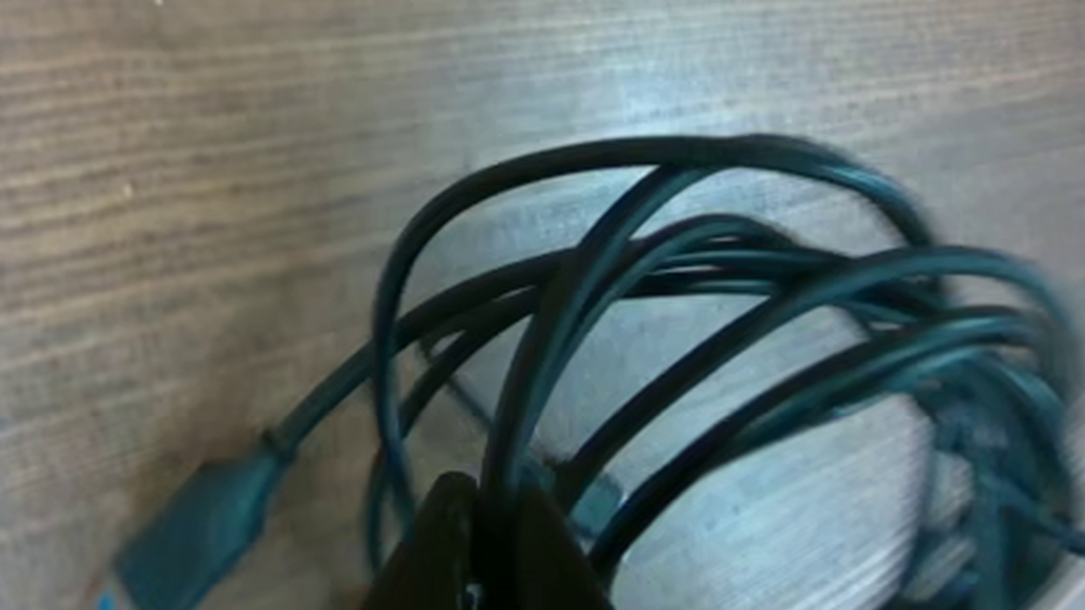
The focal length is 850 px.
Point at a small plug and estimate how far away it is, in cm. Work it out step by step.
Pixel: (187, 548)
Endpoints: (154, 517), (221, 576)
Apparent size = sqrt((221 - 154)^2 + (576 - 517)^2) = 89 px
True size: about 1.6 cm
Depth = focal length * true size / apparent size = 850 * 1.6 / 89 = 15.3 cm
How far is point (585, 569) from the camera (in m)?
0.070
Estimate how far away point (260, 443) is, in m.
0.155
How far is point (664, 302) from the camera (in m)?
0.209
